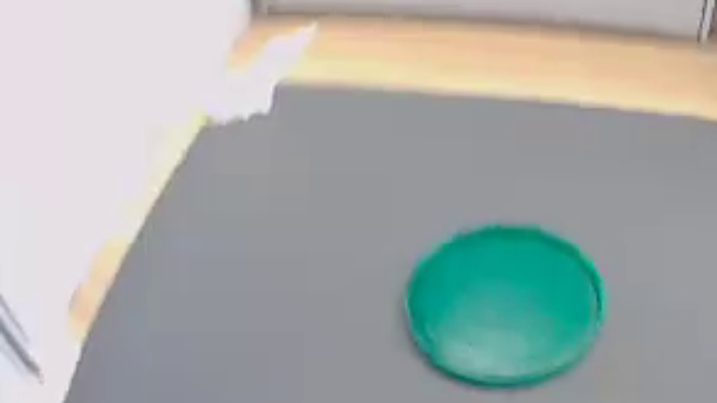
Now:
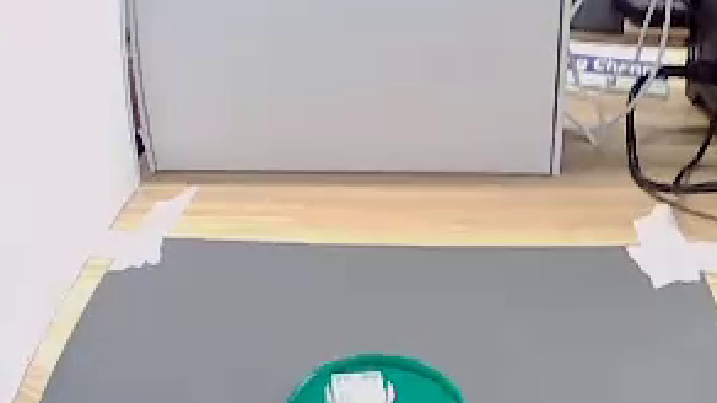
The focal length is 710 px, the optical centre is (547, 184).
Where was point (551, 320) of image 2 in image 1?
[692, 202]
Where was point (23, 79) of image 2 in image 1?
out of view
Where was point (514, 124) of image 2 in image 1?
out of view
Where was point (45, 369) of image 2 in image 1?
[124, 244]
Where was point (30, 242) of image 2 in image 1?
[118, 106]
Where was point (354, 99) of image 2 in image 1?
out of view
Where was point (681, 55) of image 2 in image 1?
out of view
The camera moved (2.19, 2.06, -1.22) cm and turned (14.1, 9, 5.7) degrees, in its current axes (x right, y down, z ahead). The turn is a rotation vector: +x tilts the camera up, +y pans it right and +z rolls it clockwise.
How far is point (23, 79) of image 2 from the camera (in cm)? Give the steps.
In image 1: out of view, so can't triangulate
Depth ~ 27.6 cm
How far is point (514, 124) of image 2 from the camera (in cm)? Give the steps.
In image 1: out of view, so can't triangulate
Depth ~ 48.7 cm
